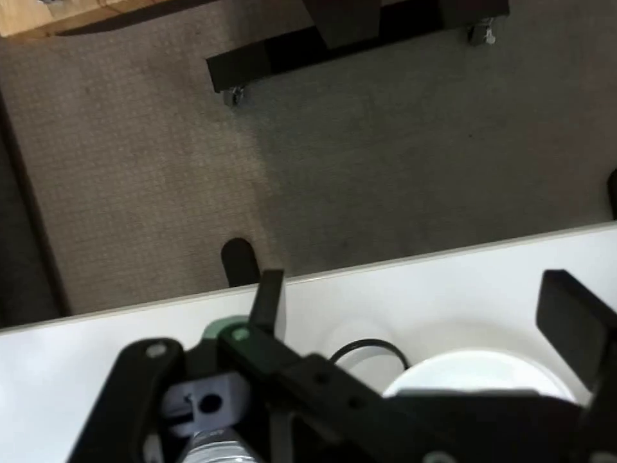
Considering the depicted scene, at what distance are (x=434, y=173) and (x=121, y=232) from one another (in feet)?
2.671

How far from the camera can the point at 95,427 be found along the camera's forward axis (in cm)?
8.7

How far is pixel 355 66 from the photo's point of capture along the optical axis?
1.105 meters

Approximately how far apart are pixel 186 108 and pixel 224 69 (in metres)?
0.158

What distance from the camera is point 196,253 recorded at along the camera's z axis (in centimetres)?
122.9

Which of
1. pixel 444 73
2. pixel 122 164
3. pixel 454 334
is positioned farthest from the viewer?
pixel 122 164

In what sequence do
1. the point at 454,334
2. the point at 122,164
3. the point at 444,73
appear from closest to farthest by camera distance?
1. the point at 454,334
2. the point at 444,73
3. the point at 122,164

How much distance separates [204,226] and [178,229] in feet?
0.223

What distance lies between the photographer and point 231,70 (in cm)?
107.1

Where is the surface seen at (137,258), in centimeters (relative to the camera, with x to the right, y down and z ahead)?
(-45.0, 7.0, 125.7)

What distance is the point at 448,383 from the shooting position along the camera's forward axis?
0.380m

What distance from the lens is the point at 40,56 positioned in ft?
3.897

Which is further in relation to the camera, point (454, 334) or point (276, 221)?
point (276, 221)

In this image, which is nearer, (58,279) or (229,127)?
(229,127)

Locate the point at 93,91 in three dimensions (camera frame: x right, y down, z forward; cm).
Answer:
(-53.1, -34.6, 118.9)

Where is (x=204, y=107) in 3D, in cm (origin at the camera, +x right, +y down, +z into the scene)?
(-25.4, -30.3, 116.0)

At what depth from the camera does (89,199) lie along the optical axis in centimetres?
124.5

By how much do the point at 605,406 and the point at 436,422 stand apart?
0.096 feet

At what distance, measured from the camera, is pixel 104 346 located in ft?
1.424

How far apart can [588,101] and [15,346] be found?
1175mm

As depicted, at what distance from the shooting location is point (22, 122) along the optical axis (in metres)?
1.226

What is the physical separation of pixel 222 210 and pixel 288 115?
28.9 cm
